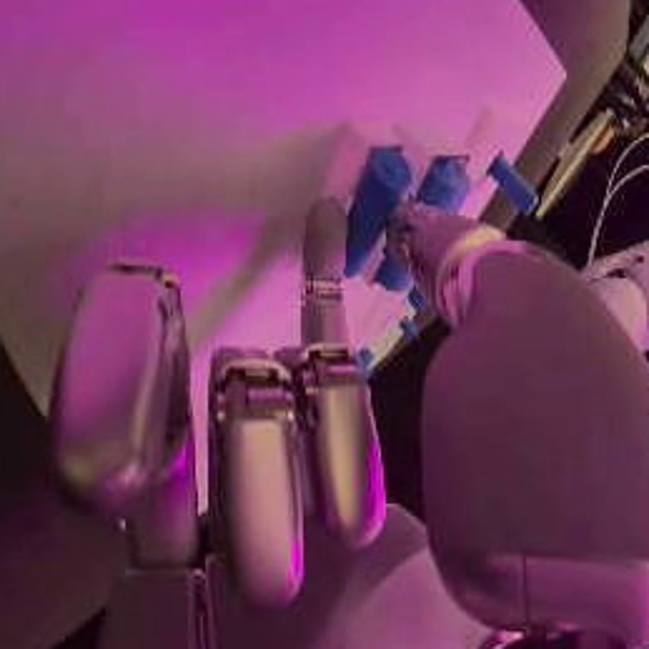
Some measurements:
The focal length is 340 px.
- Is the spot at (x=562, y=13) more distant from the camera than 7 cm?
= Yep.
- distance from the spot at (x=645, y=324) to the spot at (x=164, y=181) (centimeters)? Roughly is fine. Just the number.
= 47
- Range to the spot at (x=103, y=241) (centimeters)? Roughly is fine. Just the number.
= 8
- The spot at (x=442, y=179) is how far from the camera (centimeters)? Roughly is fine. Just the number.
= 13
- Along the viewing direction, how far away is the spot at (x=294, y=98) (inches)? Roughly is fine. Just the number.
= 3
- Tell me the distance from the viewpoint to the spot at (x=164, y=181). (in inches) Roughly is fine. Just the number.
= 3
